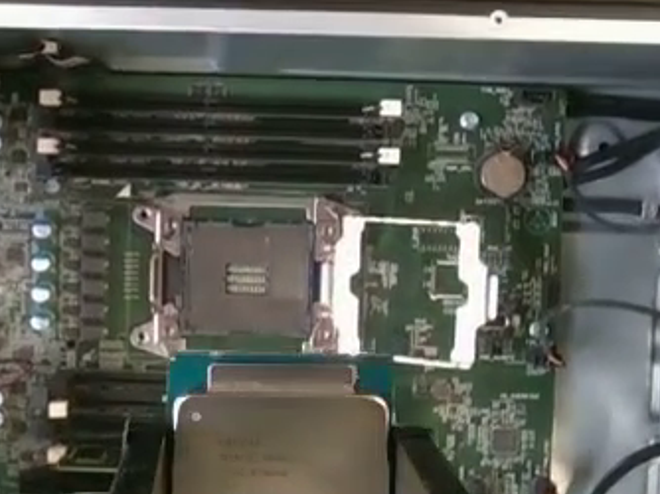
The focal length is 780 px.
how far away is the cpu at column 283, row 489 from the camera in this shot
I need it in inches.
Around 6.2 inches.
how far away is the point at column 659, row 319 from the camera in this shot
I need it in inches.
Around 15.8 inches.
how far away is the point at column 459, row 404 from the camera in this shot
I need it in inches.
Around 14.8 inches.
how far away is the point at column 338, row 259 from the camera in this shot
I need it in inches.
Around 13.8 inches.
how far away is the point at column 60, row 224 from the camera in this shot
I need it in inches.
Around 13.4 inches.
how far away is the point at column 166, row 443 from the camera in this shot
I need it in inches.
Around 5.9 inches.
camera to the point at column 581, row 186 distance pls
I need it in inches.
Around 15.4 inches.
